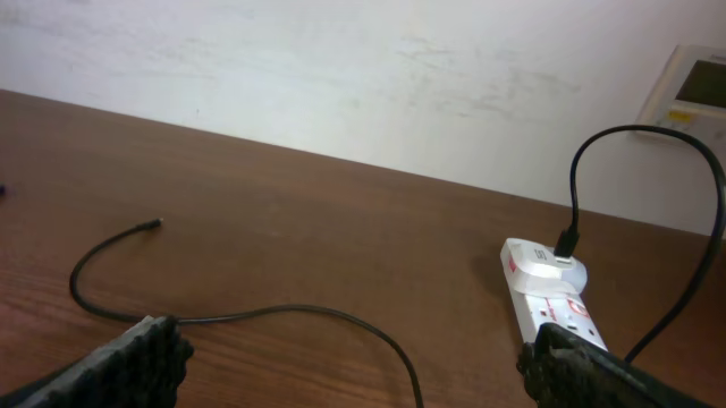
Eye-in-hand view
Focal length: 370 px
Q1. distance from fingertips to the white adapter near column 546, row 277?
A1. It measures 304 millimeters.

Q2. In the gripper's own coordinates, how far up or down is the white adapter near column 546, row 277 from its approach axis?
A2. The gripper should go 134 millimeters down.

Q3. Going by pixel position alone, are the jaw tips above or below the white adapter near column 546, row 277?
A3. The jaw tips appear below the white adapter near column 546, row 277 in the picture.

